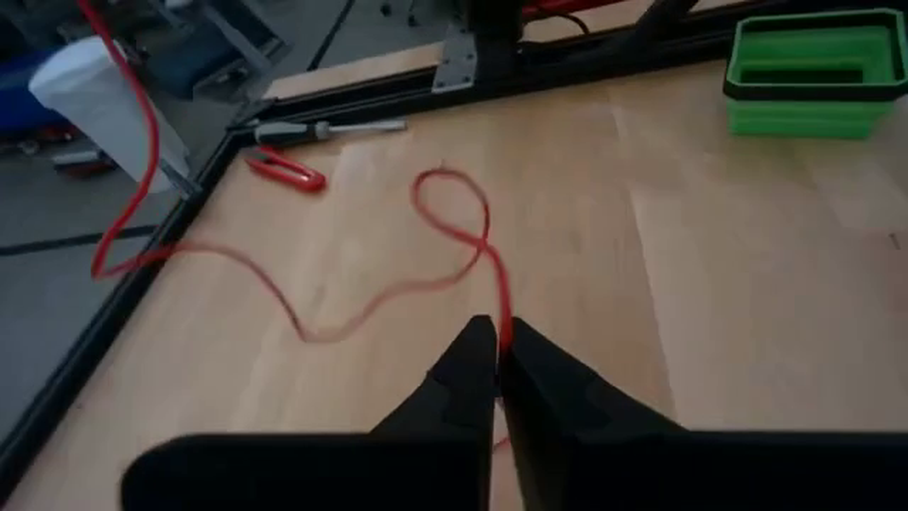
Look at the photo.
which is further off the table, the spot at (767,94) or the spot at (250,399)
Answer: spot at (767,94)
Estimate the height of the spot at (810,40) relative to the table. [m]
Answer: 0.032
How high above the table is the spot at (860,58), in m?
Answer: 0.018
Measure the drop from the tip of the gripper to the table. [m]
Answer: 0.181
